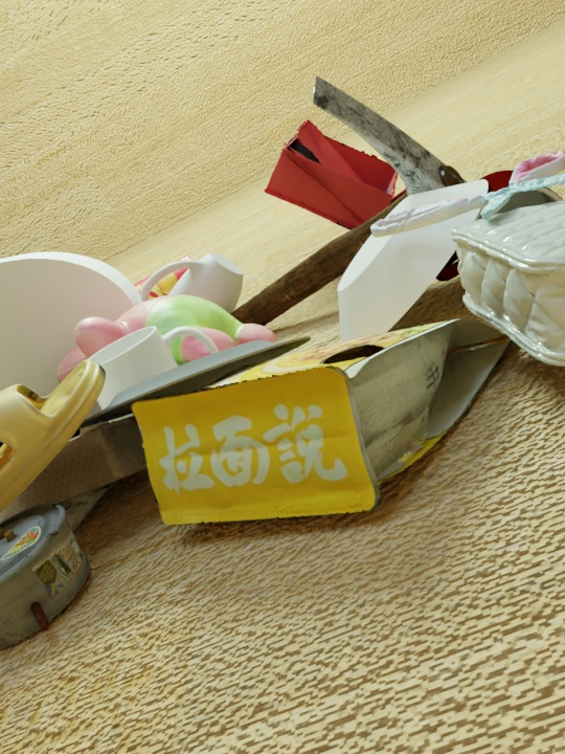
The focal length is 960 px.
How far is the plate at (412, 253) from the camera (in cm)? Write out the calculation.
Opposite edges: (478, 180), (342, 341)
Real size: about 16.7 cm
Size in the image = sqrt((478 - 342)^2 + (341 - 180)^2) = 211 px
Distance from the camera = focal length * real size / size in the image = 960 * 16.7 / 211 = 76.0 cm
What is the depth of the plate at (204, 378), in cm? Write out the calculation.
Opposite edges: (84, 420), (307, 340)
Real size: about 17.1 cm
Size in the image = sqrt((307 - 84)^2 + (420 - 340)^2) = 237 px
Distance from the camera = focal length * real size / size in the image = 960 * 17.1 / 237 = 69.3 cm
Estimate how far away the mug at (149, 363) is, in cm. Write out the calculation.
Opposite edges: (85, 422), (218, 348)
Real size: about 12.9 cm
Size in the image = sqrt((218 - 85)^2 + (422 - 348)^2) = 152 px
Distance from the camera = focal length * real size / size in the image = 960 * 12.9 / 152 = 81.5 cm
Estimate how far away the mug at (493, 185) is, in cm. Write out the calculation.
Opposite edges: (435, 279), (541, 195)
Real size: about 10.5 cm
Size in the image = sqrt((541 - 435)^2 + (279 - 195)^2) = 135 px
Distance from the camera = focal length * real size / size in the image = 960 * 10.5 / 135 = 74.7 cm
